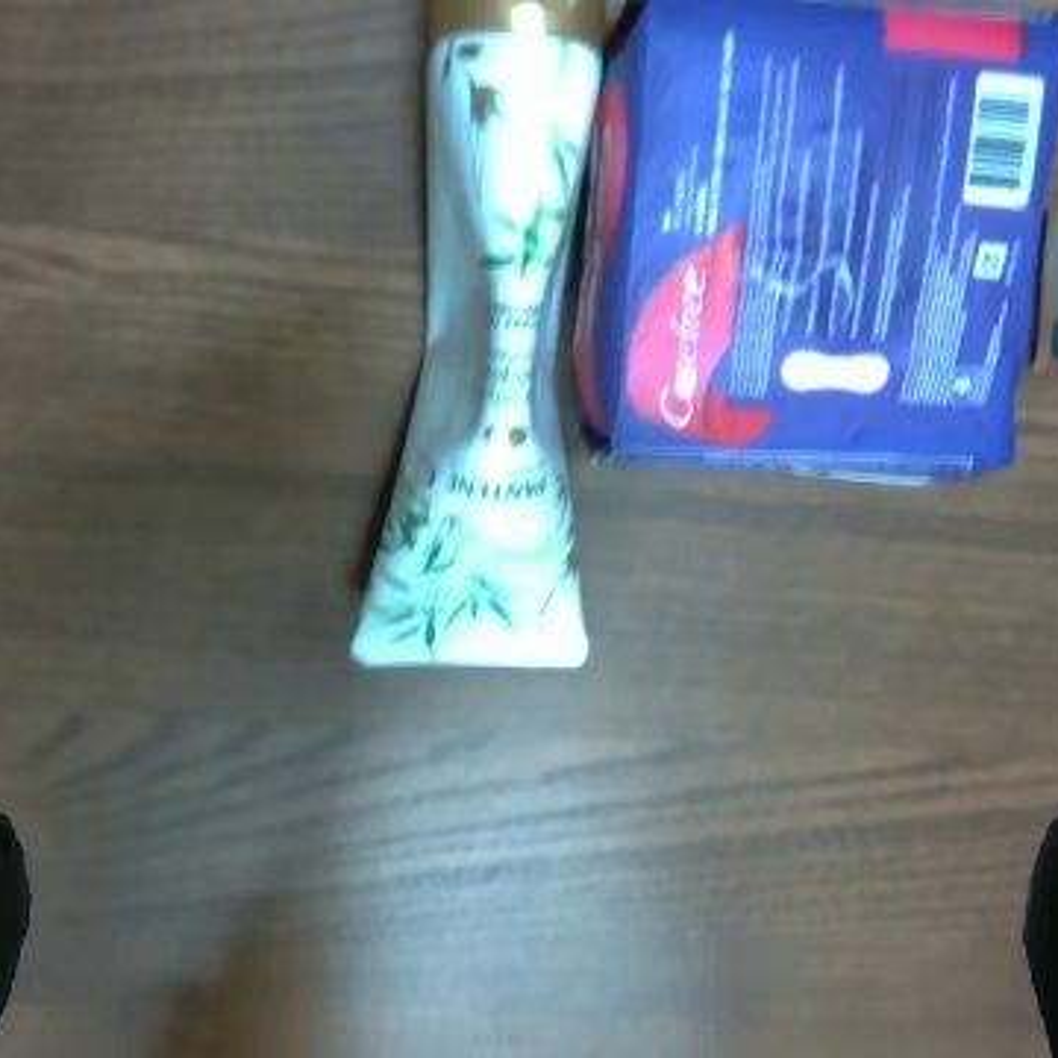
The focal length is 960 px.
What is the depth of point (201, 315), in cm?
29.9
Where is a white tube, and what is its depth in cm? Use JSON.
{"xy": [474, 601], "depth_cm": 30.0}
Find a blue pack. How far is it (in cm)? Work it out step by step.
Location: (827, 136)
Edges: (589, 218), (1037, 252)
Apparent size = sqrt((1037 - 589)^2 + (252 - 218)^2) = 449 px
Real size: about 12.0 cm
Distance from the camera = focal length * real size / apparent size = 960 * 12.0 / 449 = 25.7 cm
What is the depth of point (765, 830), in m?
0.356
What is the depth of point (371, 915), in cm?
35.5
